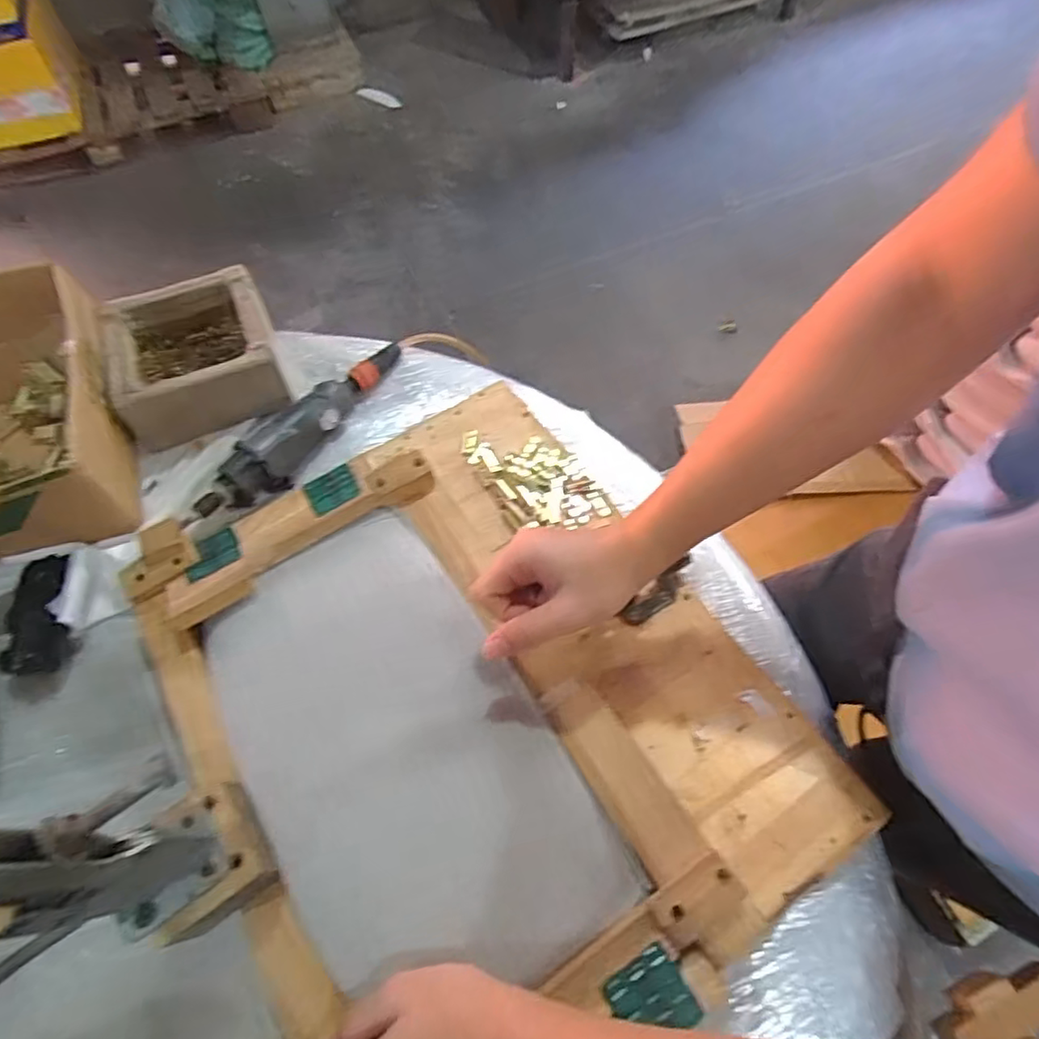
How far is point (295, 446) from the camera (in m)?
0.651
